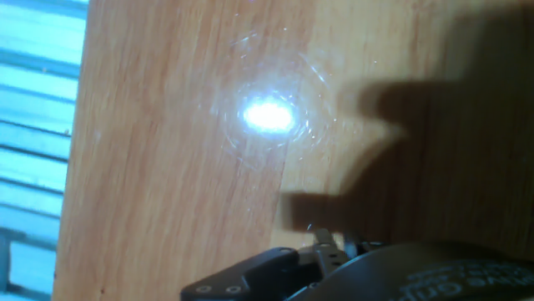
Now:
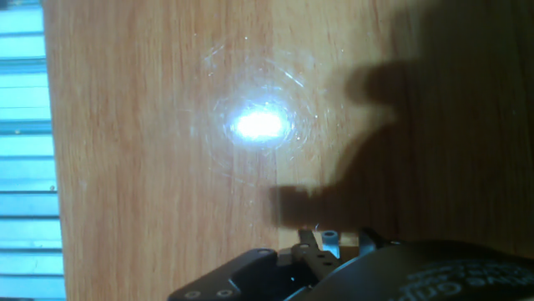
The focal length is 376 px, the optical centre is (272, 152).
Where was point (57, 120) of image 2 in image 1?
[86, 68]
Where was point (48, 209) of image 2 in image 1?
[59, 151]
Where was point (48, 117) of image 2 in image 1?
[78, 62]
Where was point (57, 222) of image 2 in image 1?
[65, 166]
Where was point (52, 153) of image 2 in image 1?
[74, 98]
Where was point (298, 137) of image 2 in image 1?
[313, 136]
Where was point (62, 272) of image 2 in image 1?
[58, 215]
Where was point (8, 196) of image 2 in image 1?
[23, 130]
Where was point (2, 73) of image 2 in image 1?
[43, 11]
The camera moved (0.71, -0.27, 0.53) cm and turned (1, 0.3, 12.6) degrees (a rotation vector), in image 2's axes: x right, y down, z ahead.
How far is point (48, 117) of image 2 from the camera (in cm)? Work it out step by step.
In image 1: (78, 62)
Lens distortion: small
Corrected for the turn = (78, 62) rotated by (-1, -0.3, -12.6) degrees = (62, 113)
Disparity in x = 62 − 48 = 14 px
Pixels from centre = 62 − 272 = -210 px
Depth = (focal length × move right − pixels from centre × move ahead) / disparity = (376 × 0.71 − (-210) × 0.53) / 14 = (266.96 − (-111.3)) / 14 = 378.26 / 14 = 27.0 cm
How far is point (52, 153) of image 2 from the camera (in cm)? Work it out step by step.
In image 1: (74, 98)
Lens distortion: small
Corrected for the turn = (74, 98) rotated by (-1, -0.3, -12.6) degrees = (65, 149)
Disparity in x = 65 − 52 = 13 px
Pixels from centre = 65 − 272 = -207 px
Depth = (focal length × move right − pixels from centre × move ahead) / disparity = (376 × 0.71 − (-207) × 0.53) / 13 = (266.96 − (-109.71)) / 13 = 376.67 / 13 = 29.0 cm
